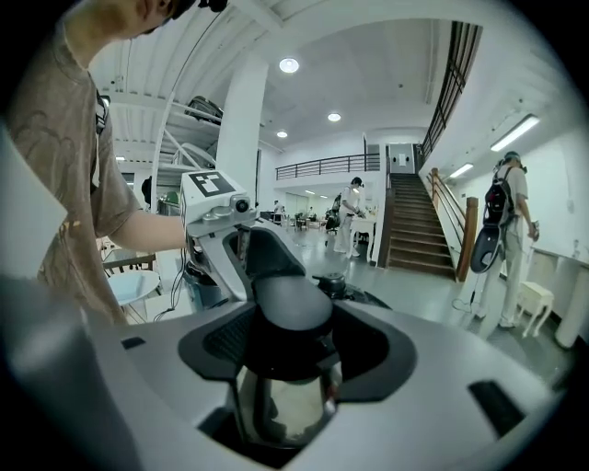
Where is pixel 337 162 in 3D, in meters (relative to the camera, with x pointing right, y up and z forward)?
(2.050, 3.306, 6.049)

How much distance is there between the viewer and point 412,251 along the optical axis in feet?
6.72

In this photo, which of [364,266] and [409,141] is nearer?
[364,266]

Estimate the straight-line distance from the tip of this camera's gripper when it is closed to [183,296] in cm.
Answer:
62.9

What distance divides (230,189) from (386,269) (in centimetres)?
251.0

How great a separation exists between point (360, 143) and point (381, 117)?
1.57m

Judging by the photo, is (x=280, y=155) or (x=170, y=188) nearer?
(x=170, y=188)

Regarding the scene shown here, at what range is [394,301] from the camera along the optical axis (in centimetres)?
120.3

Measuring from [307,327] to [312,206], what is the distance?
7.22m

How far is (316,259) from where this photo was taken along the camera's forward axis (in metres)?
2.52

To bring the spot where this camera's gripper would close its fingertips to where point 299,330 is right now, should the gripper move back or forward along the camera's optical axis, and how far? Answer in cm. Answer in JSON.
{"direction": "back", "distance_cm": 3.4}

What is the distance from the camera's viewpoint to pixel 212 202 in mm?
156

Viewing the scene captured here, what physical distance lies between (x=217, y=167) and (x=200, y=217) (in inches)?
40.43

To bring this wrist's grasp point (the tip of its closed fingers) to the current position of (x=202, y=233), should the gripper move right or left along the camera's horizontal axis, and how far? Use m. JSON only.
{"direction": "left", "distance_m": 0.098}

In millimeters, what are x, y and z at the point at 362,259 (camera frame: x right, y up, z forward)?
(1302, -543, 2475)

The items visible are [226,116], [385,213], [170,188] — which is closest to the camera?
[226,116]

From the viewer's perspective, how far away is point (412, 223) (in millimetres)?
2594

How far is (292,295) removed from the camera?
10.0 centimetres

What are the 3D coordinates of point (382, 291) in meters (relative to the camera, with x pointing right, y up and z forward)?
(1.050, -0.711, 1.415)

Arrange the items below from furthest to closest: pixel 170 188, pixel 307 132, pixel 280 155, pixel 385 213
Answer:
pixel 280 155, pixel 307 132, pixel 385 213, pixel 170 188

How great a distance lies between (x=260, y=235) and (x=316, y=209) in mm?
7079

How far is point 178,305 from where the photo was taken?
40.4 cm

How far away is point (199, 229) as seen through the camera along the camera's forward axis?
0.14 metres

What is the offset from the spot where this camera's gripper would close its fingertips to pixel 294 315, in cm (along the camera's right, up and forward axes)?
(0.7, -0.2, -2.3)

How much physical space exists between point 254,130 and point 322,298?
1.27 meters

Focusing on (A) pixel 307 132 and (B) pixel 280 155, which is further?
(B) pixel 280 155

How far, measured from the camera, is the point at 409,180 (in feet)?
13.44
